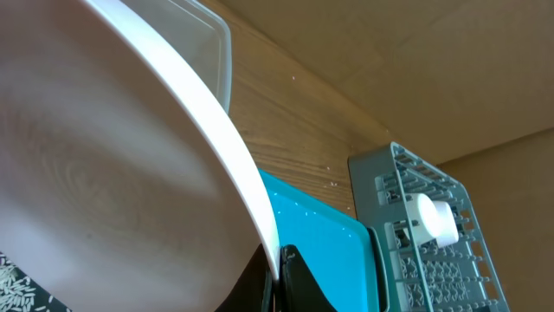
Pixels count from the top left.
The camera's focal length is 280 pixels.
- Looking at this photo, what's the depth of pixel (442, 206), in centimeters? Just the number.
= 67.9
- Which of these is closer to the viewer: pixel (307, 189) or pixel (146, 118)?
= pixel (146, 118)
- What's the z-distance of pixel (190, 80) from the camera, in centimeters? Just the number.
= 6.3
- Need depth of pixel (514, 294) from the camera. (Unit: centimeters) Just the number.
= 83.8
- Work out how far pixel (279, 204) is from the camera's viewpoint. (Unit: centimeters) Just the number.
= 44.2
